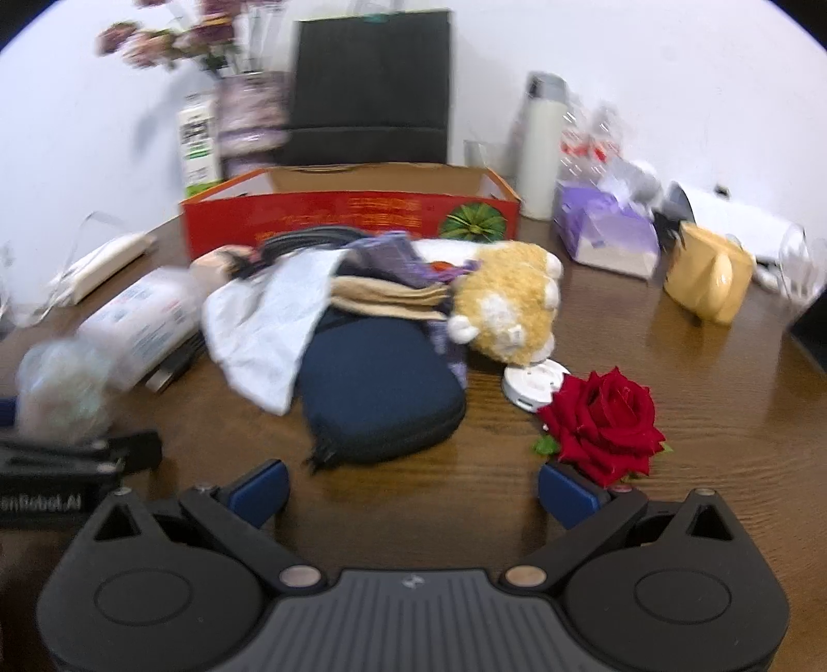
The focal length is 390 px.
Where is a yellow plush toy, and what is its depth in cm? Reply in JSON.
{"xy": [509, 305], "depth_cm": 18.5}
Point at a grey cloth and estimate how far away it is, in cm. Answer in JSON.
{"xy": [269, 321], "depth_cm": 19.3}
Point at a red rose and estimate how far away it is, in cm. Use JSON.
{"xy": [605, 422], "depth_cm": 14.4}
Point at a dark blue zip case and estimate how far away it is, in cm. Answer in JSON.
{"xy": [380, 388], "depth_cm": 16.0}
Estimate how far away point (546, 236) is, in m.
0.456
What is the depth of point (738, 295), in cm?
28.0
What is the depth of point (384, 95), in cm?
45.9
